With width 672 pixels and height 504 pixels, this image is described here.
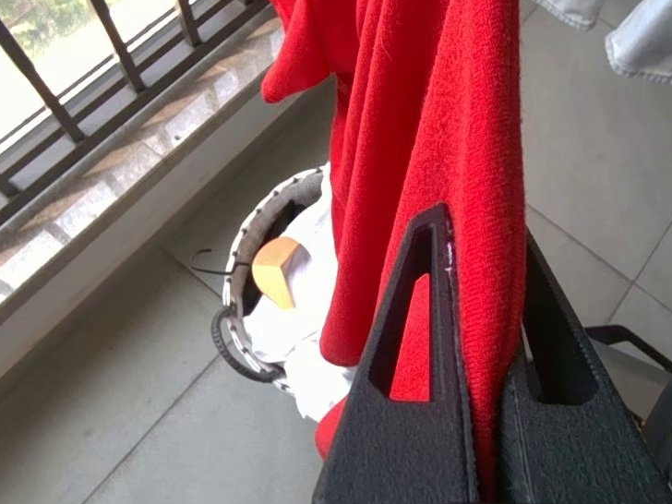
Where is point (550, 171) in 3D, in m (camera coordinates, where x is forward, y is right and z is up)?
(1.470, 0.543, 0.205)

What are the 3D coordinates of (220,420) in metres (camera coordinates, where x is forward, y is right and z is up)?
(1.246, -0.231, -0.341)

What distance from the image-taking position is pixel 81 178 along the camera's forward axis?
1091mm

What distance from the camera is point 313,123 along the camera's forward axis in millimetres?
1455

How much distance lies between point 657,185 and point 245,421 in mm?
1151

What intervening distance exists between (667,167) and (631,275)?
328mm

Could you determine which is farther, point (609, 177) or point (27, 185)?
point (609, 177)

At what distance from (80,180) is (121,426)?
493 mm

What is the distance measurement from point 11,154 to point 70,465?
60.4 cm

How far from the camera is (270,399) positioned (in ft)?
4.11

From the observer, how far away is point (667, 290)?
4.473 ft

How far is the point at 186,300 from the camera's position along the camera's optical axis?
1.33 meters

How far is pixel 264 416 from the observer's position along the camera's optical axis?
1.25 metres

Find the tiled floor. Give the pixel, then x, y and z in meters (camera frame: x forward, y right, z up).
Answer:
(632, 186), at (1.453, 0.756, 0.166)

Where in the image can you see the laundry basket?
(254, 233)

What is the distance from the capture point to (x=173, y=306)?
4.340ft

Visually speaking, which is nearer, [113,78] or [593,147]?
[113,78]

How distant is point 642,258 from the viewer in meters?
1.39
